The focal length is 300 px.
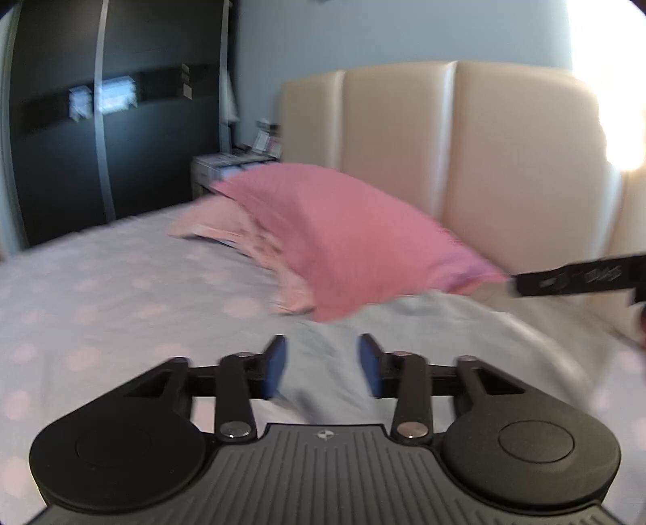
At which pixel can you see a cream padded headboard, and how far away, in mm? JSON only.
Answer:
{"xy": [485, 141], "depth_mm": 637}

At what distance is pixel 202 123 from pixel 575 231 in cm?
222.7

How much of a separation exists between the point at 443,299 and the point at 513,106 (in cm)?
57.7

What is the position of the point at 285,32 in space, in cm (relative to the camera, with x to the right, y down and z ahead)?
(-22.0, -133.7, 129.6)

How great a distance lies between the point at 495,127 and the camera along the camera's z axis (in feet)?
1.965

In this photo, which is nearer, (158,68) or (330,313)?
(330,313)

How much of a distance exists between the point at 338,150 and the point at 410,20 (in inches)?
23.42

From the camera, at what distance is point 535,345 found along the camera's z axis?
251 mm

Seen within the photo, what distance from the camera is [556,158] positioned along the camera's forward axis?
1.622 ft

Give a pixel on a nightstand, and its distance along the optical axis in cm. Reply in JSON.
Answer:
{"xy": [218, 166], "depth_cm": 137.1}

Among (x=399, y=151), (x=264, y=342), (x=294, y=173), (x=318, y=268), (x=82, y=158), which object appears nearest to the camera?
(x=264, y=342)

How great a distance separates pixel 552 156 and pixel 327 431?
73.9cm

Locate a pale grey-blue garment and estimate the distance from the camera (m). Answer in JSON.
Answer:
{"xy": [404, 323], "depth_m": 0.284}

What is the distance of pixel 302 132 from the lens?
1257 millimetres

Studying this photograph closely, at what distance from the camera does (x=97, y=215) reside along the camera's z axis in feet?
5.395

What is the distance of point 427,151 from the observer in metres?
0.791

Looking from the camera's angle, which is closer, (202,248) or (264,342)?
(264,342)

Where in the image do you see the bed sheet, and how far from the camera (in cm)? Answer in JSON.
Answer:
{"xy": [101, 303], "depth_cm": 54.3}

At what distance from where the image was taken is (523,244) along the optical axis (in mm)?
632

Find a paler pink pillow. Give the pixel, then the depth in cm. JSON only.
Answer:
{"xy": [214, 226], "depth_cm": 84.9}

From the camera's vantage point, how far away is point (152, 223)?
996 mm

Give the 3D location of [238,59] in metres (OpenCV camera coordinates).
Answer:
(-0.650, -1.590, 1.807)

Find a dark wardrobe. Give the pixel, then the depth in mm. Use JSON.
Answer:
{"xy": [121, 141], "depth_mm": 1568}
